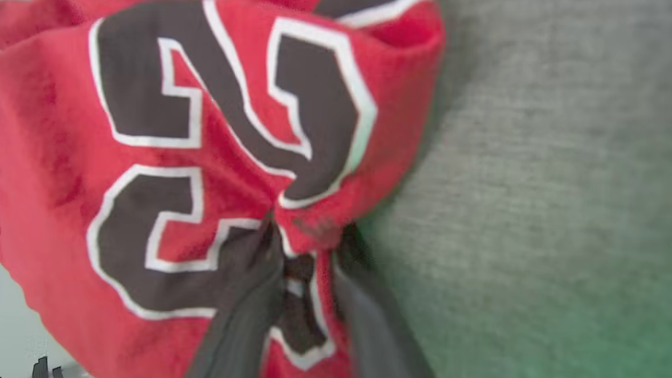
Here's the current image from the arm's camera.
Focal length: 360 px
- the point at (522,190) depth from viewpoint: 6.8 cm
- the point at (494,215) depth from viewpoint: 7.2 cm
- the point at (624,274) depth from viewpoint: 6.2 cm
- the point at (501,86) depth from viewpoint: 6.6 cm
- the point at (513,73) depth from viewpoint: 6.5 cm
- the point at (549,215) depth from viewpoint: 6.7 cm
